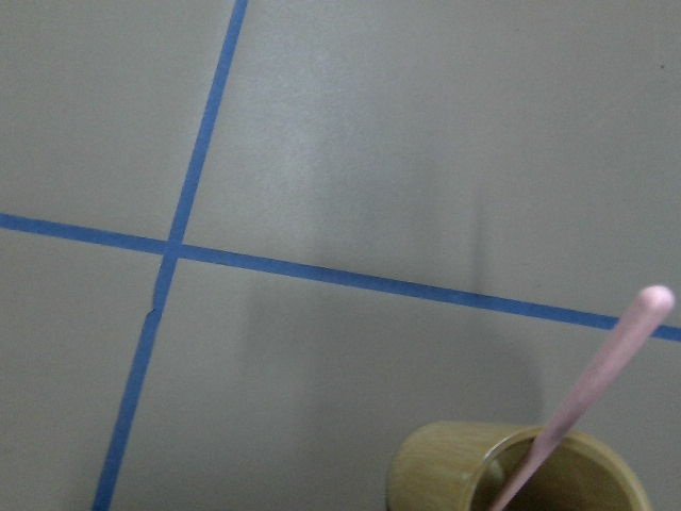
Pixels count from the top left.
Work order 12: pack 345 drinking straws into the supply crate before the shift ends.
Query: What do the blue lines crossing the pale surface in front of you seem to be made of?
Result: They look like strips of blue tape.
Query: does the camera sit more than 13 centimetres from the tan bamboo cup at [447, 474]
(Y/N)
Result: Y
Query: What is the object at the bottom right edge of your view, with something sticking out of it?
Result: A tan cup
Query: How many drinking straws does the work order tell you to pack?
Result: The work order says to pack 345 drinking straws.
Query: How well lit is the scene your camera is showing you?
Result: Rather dim
